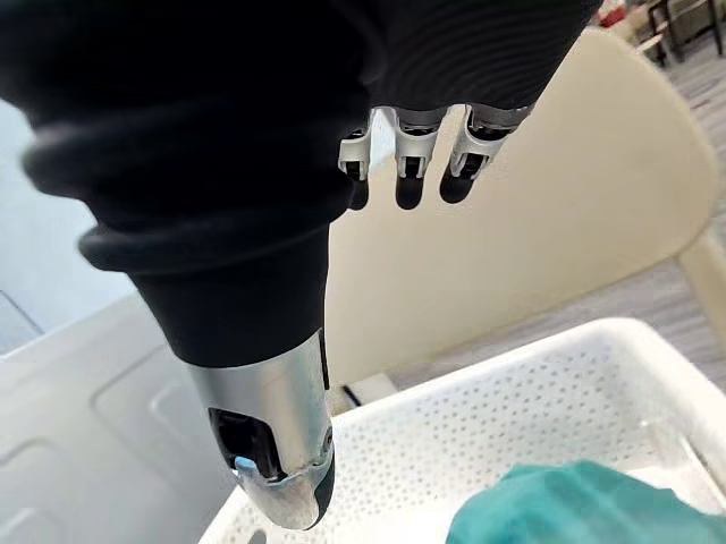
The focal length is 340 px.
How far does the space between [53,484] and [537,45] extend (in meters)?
0.498

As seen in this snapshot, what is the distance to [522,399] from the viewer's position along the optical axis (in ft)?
0.905

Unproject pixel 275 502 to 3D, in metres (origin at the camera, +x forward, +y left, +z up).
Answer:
(0.083, 0.018, -0.052)

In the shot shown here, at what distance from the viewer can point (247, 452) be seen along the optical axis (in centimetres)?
7.2

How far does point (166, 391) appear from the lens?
1.540 feet

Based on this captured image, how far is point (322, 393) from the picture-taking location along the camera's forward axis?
78 mm

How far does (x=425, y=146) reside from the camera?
147mm

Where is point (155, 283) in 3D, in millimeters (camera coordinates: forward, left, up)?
(54, 30, 0)

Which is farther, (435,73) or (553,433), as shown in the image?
(553,433)

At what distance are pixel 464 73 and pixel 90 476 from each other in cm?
49.1

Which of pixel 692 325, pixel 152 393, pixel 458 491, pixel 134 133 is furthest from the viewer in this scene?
pixel 152 393

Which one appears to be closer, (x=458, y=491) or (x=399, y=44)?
(x=399, y=44)

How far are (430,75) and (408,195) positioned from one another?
11.1 centimetres

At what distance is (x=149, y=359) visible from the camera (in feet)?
1.539

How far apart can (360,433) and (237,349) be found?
29.8 cm

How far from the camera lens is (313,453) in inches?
3.09

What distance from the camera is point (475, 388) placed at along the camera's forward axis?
286 millimetres

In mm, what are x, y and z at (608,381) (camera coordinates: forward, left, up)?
(246, -184, -69)

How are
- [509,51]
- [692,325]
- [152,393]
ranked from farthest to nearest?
1. [152,393]
2. [692,325]
3. [509,51]

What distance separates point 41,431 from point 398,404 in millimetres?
366

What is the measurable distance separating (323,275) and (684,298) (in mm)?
279

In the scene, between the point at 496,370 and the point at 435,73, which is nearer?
the point at 435,73

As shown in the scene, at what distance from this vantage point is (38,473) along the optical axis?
337mm
